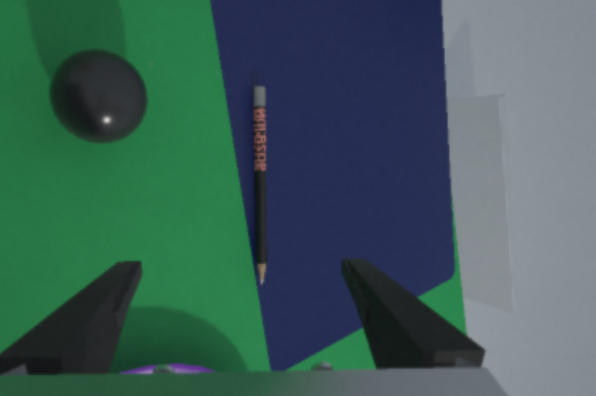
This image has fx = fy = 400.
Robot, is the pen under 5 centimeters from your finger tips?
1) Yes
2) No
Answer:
2
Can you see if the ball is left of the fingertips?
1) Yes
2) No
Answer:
1
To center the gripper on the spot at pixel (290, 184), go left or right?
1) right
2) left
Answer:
1
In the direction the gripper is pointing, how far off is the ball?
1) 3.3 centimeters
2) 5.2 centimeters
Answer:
1
